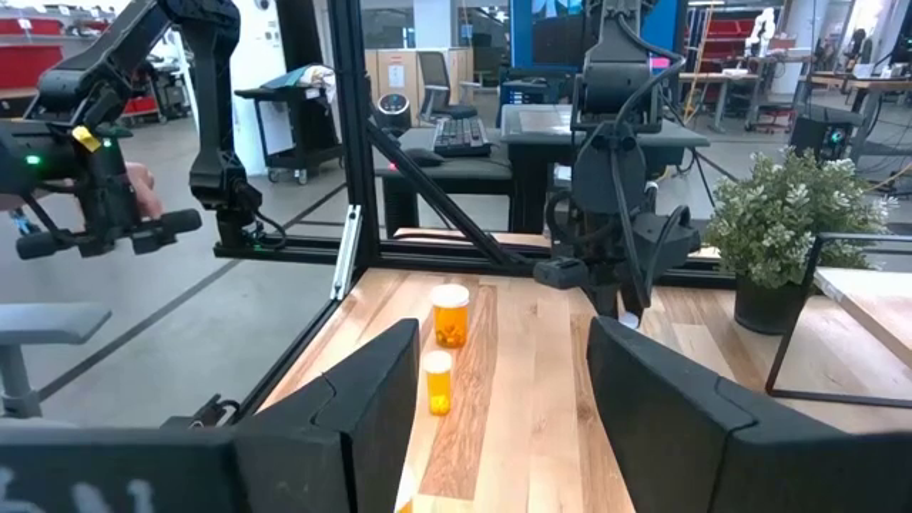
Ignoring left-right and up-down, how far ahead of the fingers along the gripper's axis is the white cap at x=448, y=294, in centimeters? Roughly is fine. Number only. 40
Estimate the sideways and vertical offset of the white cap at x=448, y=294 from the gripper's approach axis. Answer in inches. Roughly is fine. left: 1 and down: 7
